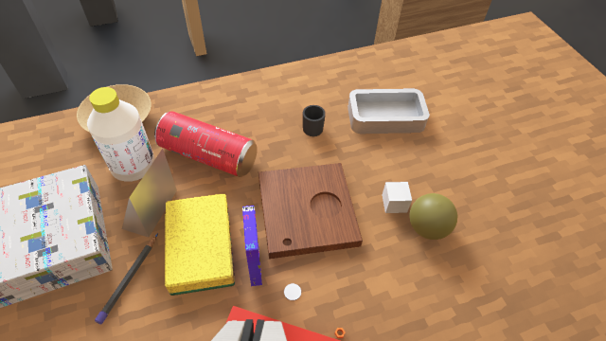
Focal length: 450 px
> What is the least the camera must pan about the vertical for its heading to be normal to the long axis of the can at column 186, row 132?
24 degrees
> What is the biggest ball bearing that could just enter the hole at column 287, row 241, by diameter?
1.1 centimetres
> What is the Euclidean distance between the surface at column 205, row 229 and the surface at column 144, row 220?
7.3 centimetres
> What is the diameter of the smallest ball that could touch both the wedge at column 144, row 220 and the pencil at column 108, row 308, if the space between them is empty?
0.7 centimetres
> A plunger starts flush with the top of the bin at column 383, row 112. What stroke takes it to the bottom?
1.8 centimetres
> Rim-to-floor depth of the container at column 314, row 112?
3.0 centimetres
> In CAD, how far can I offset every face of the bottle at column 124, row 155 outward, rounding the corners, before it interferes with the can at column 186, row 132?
0.8 centimetres
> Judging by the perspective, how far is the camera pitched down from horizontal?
52 degrees
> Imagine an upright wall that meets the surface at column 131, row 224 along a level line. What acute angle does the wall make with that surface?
0 degrees
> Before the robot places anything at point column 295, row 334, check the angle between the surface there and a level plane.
0 degrees
